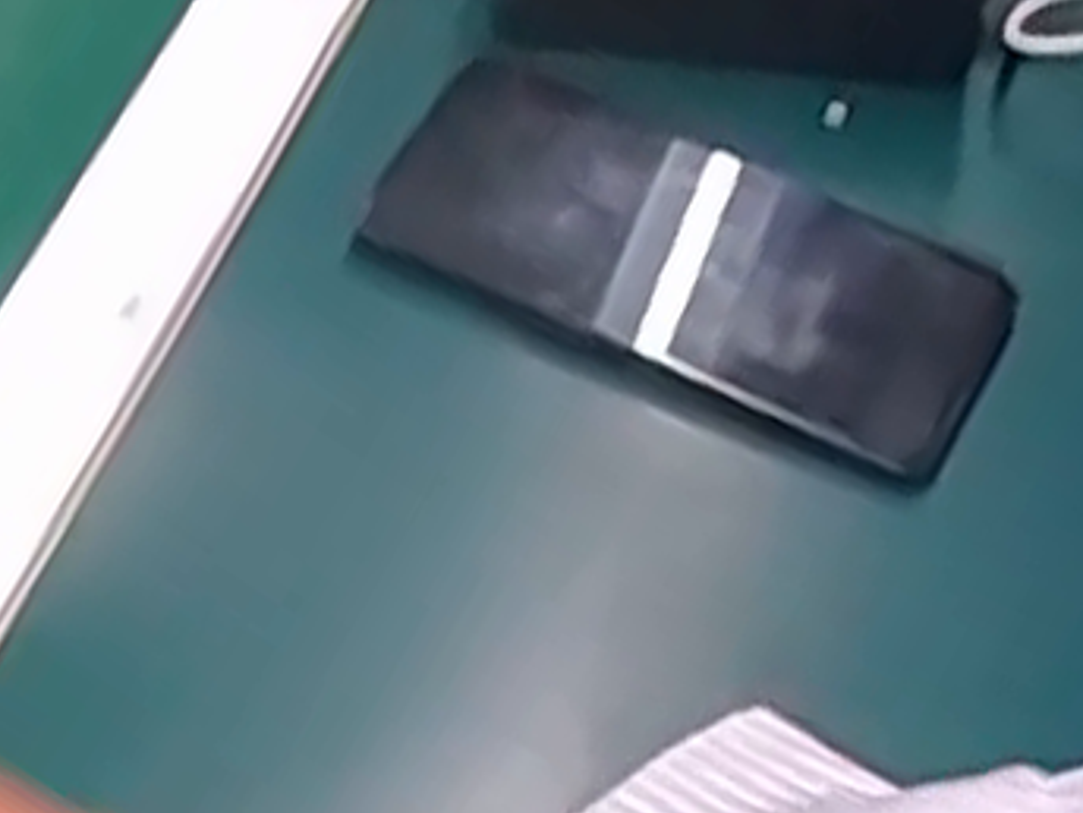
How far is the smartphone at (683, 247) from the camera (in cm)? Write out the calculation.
Edges: (404, 140), (982, 394)
Actual span across the view ~ 15.9 cm
Apparent span = sqrt((982 - 404)**2 + (394 - 140)**2) = 631 px
Focal length ~ 2240 px
Depth = focal length * actual span / apparent span = 2240 * 15.9 / 631 = 56.4 cm
